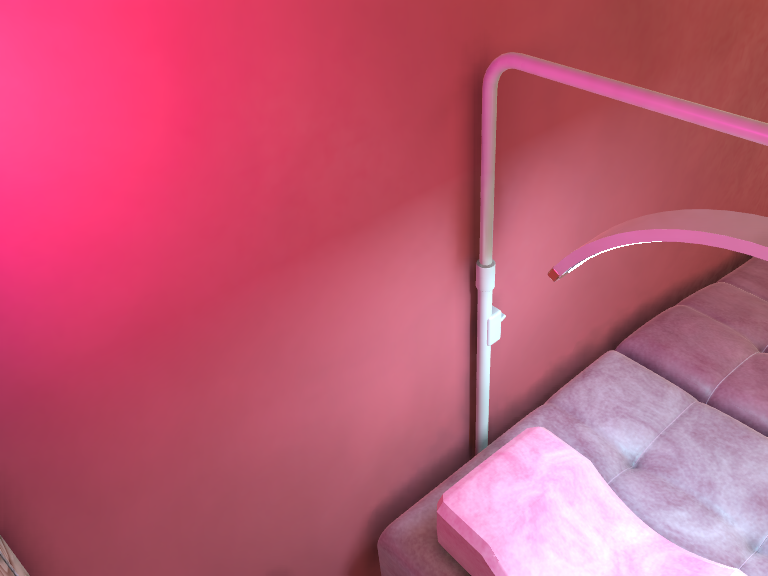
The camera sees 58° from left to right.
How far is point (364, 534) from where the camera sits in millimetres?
1337

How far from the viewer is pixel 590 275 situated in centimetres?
148.1

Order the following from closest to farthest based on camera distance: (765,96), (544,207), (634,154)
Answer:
(544,207) < (634,154) < (765,96)

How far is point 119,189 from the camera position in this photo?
0.70 m

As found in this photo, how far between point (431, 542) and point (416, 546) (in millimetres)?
28

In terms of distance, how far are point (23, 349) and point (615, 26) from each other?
998 millimetres

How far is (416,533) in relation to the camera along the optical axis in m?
1.24

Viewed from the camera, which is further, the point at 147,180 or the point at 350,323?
the point at 350,323

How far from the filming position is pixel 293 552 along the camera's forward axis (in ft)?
3.95

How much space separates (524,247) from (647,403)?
466mm

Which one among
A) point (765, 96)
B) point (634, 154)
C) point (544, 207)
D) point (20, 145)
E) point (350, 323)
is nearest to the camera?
point (20, 145)

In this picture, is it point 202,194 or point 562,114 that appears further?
point 562,114

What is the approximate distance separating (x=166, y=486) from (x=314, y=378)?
0.828ft

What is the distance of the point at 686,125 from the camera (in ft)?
4.81

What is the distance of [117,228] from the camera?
722 mm

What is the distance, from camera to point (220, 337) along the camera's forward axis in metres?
0.88

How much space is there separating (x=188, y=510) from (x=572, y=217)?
85.2 centimetres

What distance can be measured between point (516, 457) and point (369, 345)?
35.0 cm

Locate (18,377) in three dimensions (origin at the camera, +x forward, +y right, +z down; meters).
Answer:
(0.723, -0.382, 0.093)

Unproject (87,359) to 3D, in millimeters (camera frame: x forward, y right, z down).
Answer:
(767, -329, 79)

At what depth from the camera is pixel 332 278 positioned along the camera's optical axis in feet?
3.17

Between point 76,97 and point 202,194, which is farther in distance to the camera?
point 202,194

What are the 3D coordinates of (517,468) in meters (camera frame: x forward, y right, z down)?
(1.192, 0.230, 0.311)
